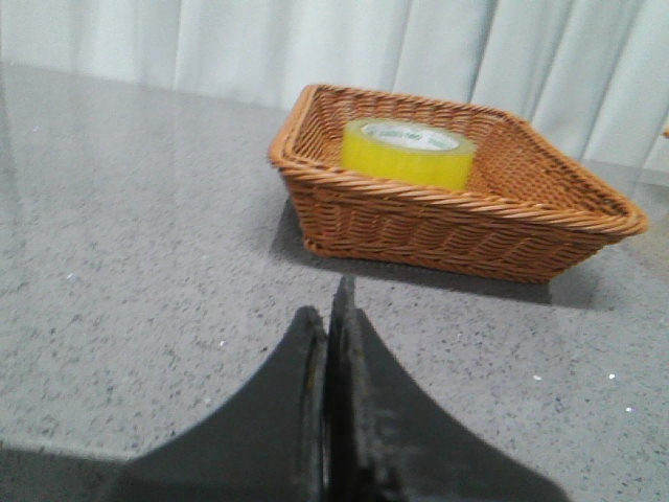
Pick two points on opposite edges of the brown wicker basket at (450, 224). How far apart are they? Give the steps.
Actual size ~ 23.6 cm
Edge pixels: (271, 163), (642, 212)
Apparent size = sqrt((642 - 271)**2 + (212 - 163)**2) = 374 px
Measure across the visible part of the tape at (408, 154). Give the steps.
Actual size ~ 10.5 cm
Edge pixels: (343, 140), (471, 163)
Apparent size = sqrt((471 - 343)**2 + (163 - 140)**2) = 130 px
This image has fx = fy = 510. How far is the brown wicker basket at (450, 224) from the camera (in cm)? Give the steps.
Depth = focal length * actual size / apparent size = 510 * 23.6 / 374 = 32.2 cm
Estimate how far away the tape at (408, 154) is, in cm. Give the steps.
Depth = focal length * actual size / apparent size = 510 * 10.5 / 130 = 41.2 cm
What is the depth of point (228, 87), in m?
0.757
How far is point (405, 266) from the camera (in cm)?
35.3
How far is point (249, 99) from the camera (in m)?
0.765
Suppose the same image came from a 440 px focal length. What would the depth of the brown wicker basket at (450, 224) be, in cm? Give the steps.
Depth = focal length * actual size / apparent size = 440 * 23.6 / 374 = 27.8 cm
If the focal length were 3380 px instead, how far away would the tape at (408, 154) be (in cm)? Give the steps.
Depth = focal length * actual size / apparent size = 3380 * 10.5 / 130 = 273.0 cm
